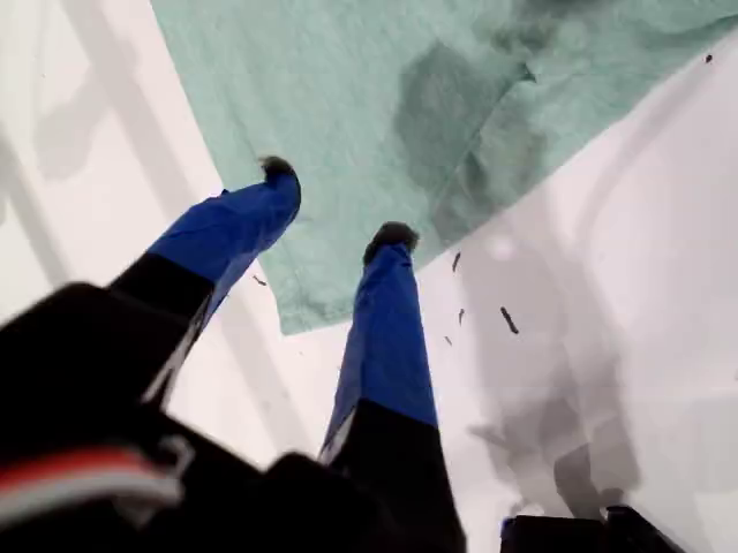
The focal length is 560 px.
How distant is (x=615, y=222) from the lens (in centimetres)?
23.4

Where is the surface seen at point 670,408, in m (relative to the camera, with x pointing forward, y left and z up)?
(0.251, -0.134, -0.058)

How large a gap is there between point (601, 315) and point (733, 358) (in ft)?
0.173

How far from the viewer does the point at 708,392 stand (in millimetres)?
242

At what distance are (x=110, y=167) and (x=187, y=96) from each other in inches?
3.12

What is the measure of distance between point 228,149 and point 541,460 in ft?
0.750

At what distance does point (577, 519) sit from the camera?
0.932 feet

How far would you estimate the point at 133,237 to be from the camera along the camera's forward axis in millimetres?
357

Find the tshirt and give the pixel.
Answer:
(347, 81)

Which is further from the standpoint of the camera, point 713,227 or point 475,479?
point 475,479

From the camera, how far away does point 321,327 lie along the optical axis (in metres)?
0.315

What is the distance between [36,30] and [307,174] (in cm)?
18.9

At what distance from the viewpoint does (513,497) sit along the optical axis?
0.993ft

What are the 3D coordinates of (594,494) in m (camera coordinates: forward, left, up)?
(0.282, -0.113, -0.108)

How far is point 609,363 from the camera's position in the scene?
0.256 m

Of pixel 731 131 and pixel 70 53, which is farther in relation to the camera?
pixel 70 53

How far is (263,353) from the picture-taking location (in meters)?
0.343
